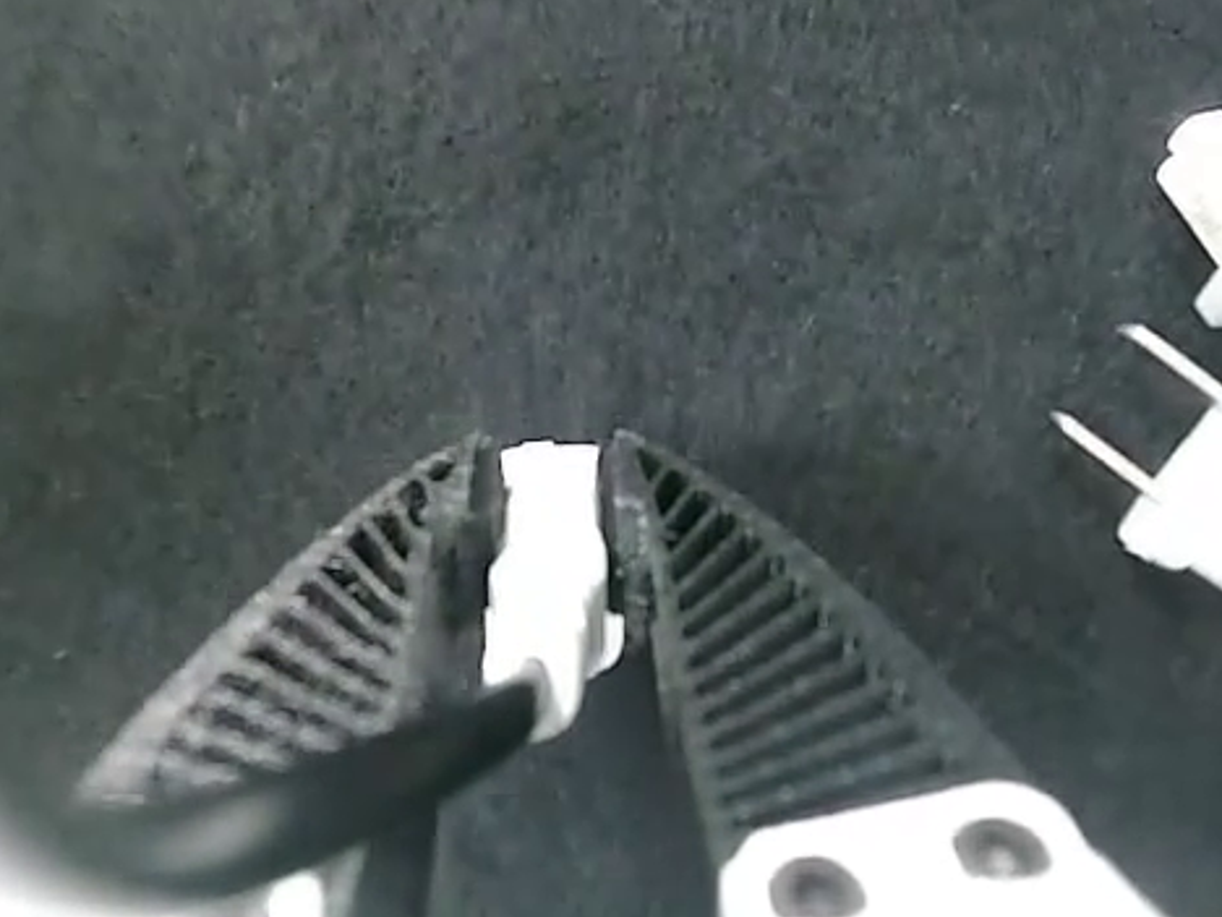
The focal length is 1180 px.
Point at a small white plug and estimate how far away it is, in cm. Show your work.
Location: (549, 570)
Edge pixels: (490, 588), (607, 595)
Size in the image = sqrt((607 - 490)**2 + (595 - 588)**2) = 117 px
True size ~ 1.2 cm
Distance = focal length * true size / size in the image = 1180 * 1.2 / 117 = 12.1 cm
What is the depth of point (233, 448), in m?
0.145
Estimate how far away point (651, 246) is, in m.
0.145
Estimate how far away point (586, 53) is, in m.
0.150
